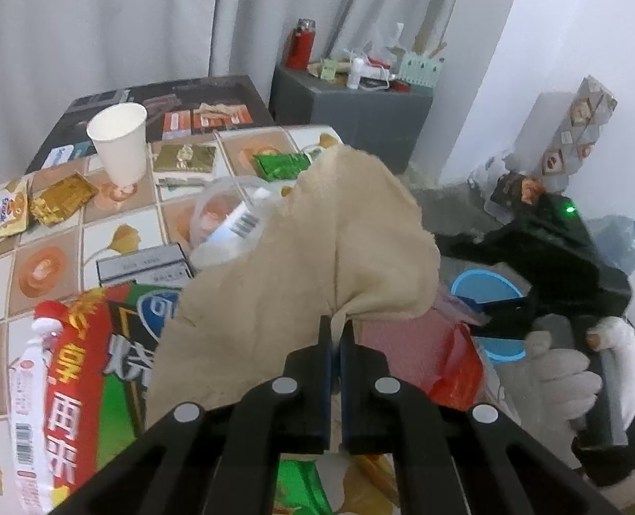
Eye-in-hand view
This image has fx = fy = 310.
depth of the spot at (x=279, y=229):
143 millimeters
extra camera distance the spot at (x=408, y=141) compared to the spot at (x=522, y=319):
977 millimeters
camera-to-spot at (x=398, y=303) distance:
133 millimeters
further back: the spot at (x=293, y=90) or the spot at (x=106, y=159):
The spot at (x=293, y=90)
